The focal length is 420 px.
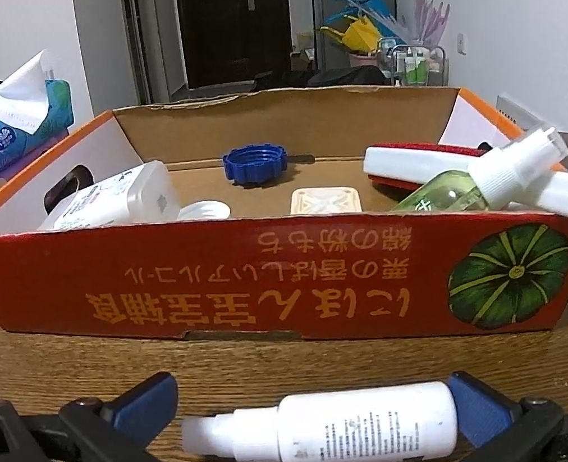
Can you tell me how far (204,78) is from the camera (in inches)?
172.59

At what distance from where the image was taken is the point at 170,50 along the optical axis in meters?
3.926

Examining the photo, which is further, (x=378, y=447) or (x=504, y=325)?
(x=504, y=325)

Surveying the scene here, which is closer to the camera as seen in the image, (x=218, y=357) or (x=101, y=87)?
(x=218, y=357)

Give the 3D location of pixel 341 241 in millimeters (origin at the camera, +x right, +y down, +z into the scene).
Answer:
(22, 4, 157)

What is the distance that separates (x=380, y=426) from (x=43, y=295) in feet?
0.570

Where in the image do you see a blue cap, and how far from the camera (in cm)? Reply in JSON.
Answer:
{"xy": [255, 165], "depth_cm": 32.9}

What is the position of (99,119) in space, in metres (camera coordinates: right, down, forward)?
(-0.166, -0.103, 0.344)

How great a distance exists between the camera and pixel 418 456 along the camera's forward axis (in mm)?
120

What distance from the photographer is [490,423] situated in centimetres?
9.7

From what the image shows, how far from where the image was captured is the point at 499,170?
145mm

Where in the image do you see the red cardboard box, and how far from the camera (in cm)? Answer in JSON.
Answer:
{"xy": [269, 285], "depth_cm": 17.3}

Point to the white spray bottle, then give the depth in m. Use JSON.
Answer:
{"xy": [336, 434], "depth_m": 0.123}

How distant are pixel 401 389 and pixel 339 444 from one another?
1.16 inches

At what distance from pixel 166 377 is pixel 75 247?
0.081 meters

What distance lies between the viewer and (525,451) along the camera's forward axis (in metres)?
0.065

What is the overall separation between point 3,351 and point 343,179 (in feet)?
0.918

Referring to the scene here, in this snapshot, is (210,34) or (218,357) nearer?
(218,357)

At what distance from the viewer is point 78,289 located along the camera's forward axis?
0.185 m

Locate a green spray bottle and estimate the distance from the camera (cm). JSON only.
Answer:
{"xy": [477, 182], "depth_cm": 14.8}

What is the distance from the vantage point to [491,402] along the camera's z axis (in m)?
0.100
